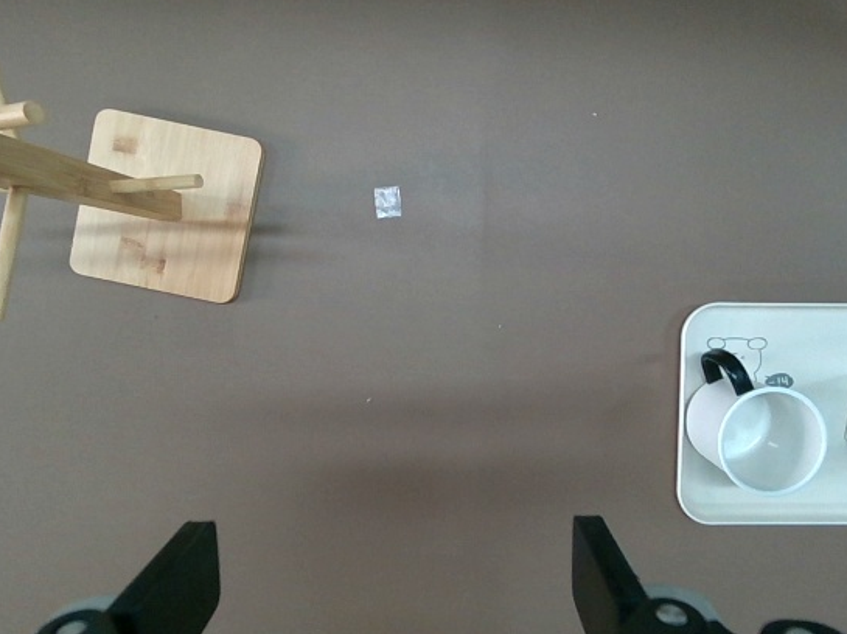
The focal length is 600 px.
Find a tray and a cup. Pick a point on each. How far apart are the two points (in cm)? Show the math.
Tray: at (810, 348), depth ~ 59.1 cm
Cup: at (762, 434), depth ~ 59.4 cm
Offset across the image ~ 9.7 cm
Depth offset = 59.4 - 59.1 = 0.3 cm
Total distance = sqrt(offset across the image**2 + depth offset**2) = sqrt(9.7**2 + 0.3**2) = 9.7 cm
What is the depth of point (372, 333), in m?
0.587
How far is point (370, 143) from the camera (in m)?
0.578
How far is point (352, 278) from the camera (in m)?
0.584
